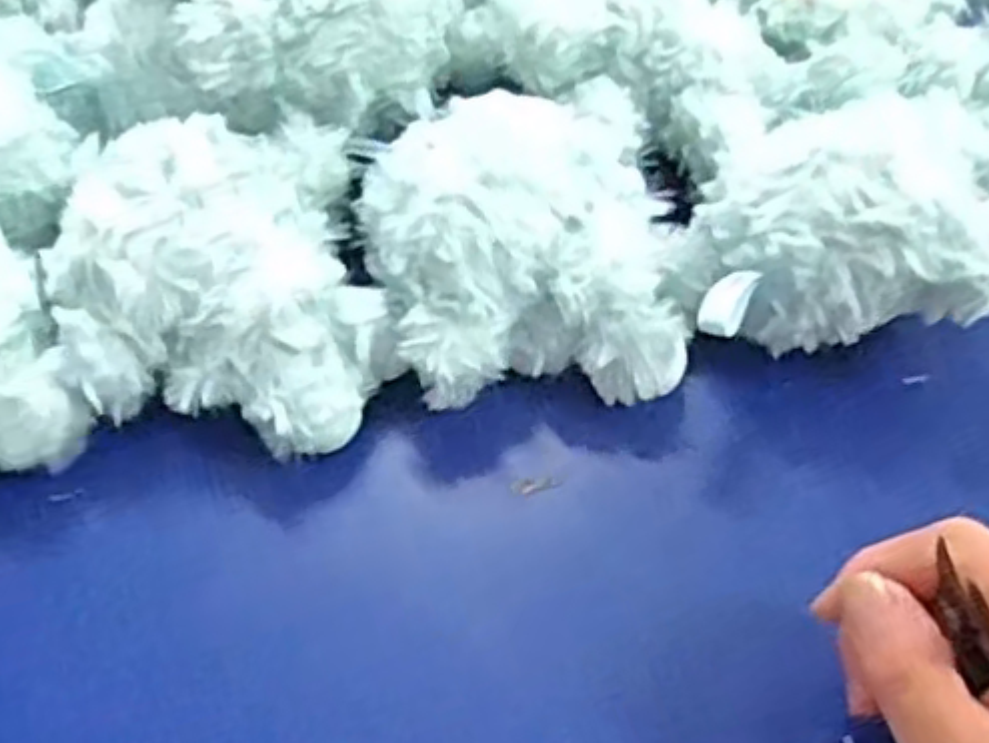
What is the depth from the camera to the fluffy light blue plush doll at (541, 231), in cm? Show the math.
Edges: (353, 207), (665, 207)
True size across the line of sight: about 11.3 cm
Apparent size = 665 - 353 = 312 px
Focal length: about 1160 px
Depth = focal length * true size / apparent size = 1160 * 11.3 / 312 = 42.0 cm
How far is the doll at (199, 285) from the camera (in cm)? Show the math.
Edges: (44, 289), (382, 292)
True size across the line of sight: about 11.8 cm
Apparent size = sqrt((382 - 44)^2 + (292 - 289)^2) = 338 px
Depth = focal length * true size / apparent size = 1160 * 11.8 / 338 = 40.5 cm
